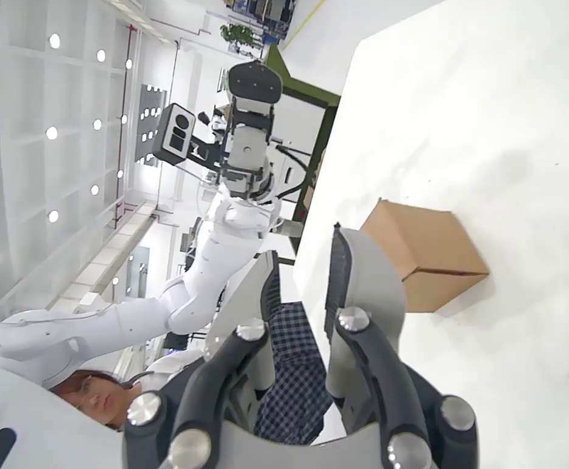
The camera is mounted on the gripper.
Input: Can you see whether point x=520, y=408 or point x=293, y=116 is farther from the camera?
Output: Point x=293, y=116.
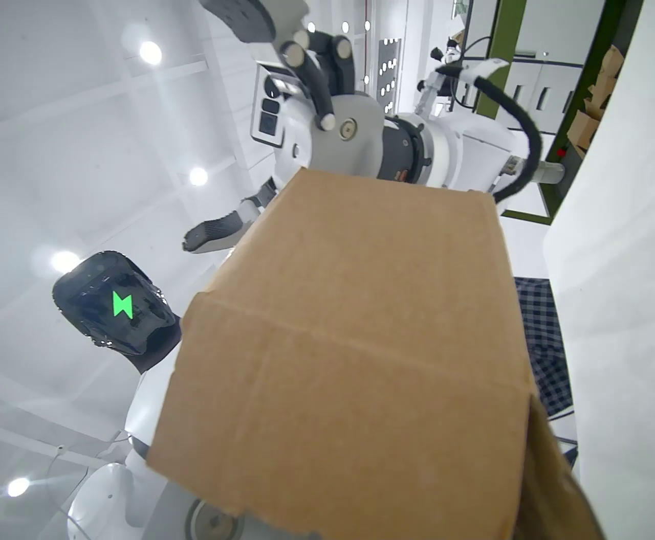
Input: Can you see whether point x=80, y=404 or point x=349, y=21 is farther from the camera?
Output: Point x=349, y=21.
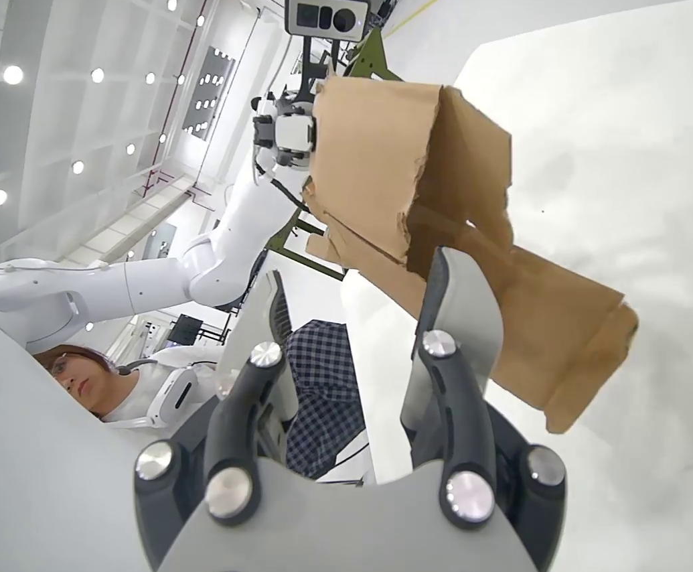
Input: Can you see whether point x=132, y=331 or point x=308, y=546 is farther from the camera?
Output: Point x=132, y=331.
